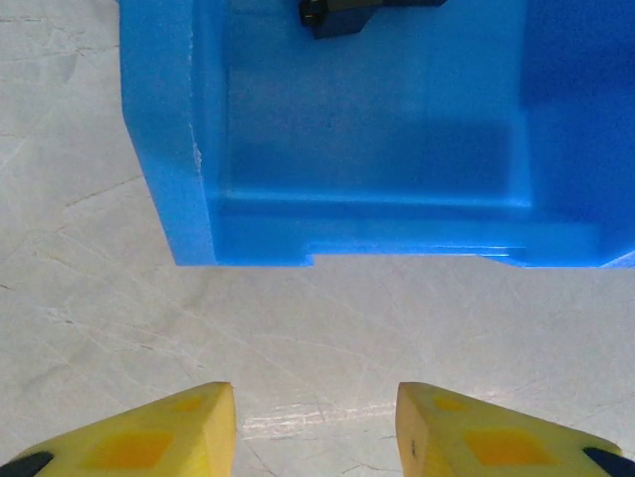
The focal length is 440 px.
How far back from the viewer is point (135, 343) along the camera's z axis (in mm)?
182

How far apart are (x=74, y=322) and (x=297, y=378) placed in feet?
0.318

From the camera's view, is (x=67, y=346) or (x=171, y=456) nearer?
(x=171, y=456)

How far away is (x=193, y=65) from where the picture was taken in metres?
0.069

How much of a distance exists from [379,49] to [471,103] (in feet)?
0.152

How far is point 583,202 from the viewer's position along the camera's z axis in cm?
15.8

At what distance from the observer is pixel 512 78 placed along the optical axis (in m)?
0.192

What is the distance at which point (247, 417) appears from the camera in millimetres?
195

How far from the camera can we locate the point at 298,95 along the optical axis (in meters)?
0.177

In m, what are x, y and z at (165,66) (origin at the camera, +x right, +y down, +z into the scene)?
(-0.023, -0.026, 0.066)

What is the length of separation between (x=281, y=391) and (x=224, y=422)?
11.8cm

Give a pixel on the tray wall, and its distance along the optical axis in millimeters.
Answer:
[173, 139], 73 millimeters

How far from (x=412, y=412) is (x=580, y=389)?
195 mm

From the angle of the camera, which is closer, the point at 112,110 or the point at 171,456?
the point at 171,456

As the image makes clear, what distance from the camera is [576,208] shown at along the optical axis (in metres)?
0.161

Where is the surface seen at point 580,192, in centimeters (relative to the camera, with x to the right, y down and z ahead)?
(9.5, -1.7, 15.9)

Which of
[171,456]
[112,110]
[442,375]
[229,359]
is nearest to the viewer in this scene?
[171,456]

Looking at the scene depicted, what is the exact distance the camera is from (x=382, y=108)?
0.602 ft
